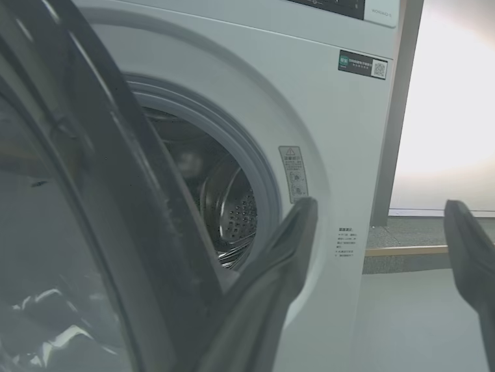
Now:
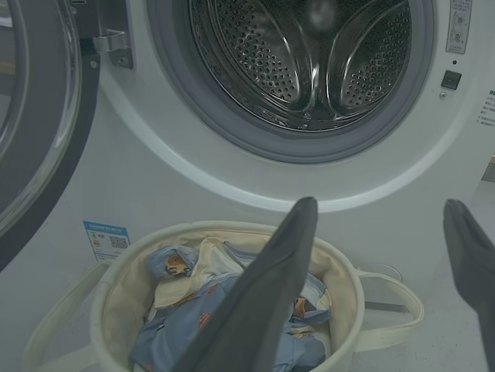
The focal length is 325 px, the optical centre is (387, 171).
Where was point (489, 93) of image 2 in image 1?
[339, 230]
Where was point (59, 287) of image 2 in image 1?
out of view
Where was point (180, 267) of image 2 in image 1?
out of view
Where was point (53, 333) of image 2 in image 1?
out of view
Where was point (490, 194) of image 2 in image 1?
[399, 288]
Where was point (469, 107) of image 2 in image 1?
[325, 245]
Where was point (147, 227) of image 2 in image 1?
out of view
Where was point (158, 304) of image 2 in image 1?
out of view
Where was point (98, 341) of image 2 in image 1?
out of view
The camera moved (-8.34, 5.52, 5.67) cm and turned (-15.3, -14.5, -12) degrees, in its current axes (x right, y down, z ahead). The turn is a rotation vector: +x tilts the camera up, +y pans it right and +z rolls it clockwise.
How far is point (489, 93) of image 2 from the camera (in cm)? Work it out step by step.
Same point in image 1: (339, 230)
Lens distortion: small
With the camera's turn undone = (339, 230) rotated by (15.3, 14.5, 12) degrees = (420, 140)
Parallax in x = 420 − 489 = -69 px
Pixels from centre = 420 − 387 = 33 px
Depth = (focal length × move right − pixels from centre × move ahead) / parallax = (325 × (-8.34) − 33 × 5.67) / (-69) = (-2710.5 − 187.11) / (-69) = -2897.61 / (-69) = 42.0 cm
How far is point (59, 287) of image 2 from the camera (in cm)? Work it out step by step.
Same point in image 1: out of view, so can't triangulate
Estimated depth ≈ 53.7 cm
